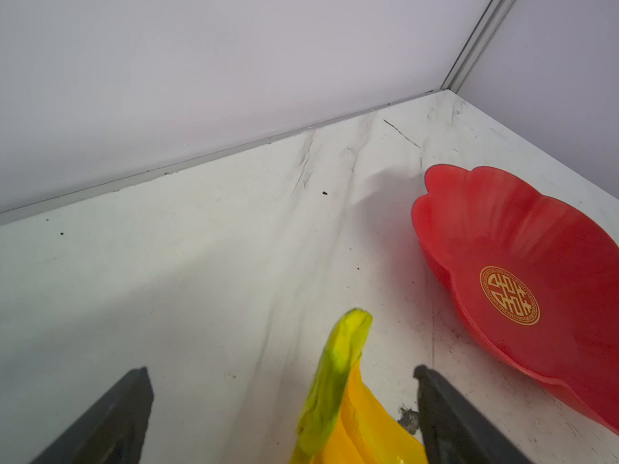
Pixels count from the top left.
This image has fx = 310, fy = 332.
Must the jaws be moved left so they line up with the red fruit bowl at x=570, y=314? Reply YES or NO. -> NO
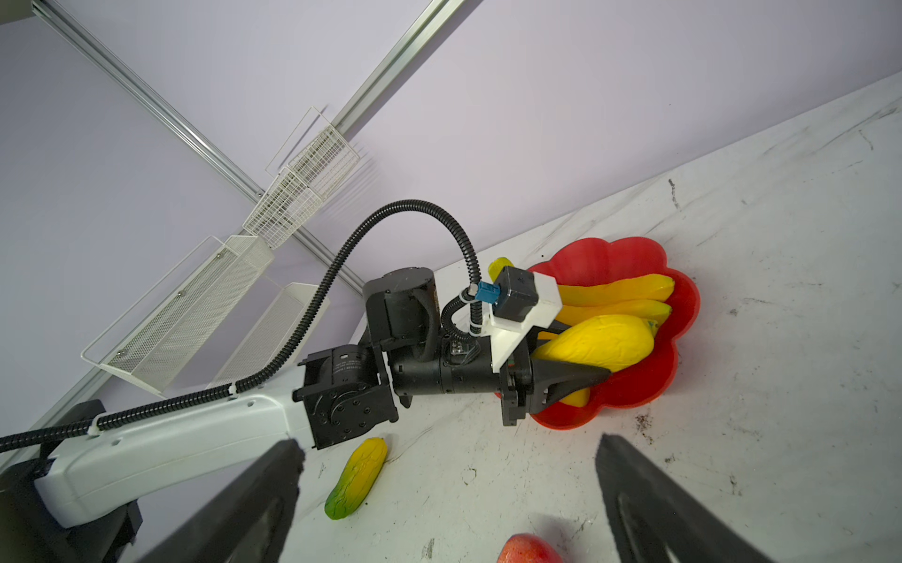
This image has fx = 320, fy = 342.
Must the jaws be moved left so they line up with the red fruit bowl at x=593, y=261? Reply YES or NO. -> NO
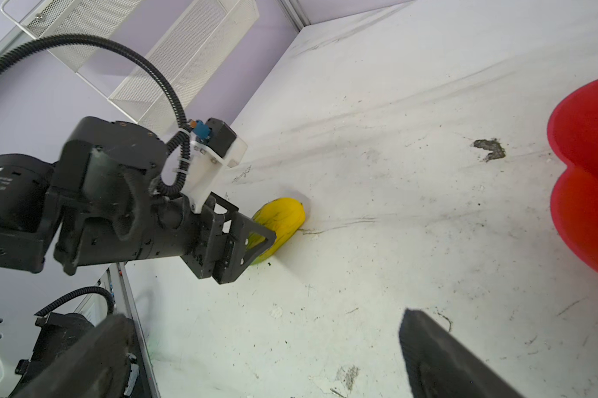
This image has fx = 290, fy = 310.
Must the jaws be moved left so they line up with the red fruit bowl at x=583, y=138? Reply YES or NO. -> NO
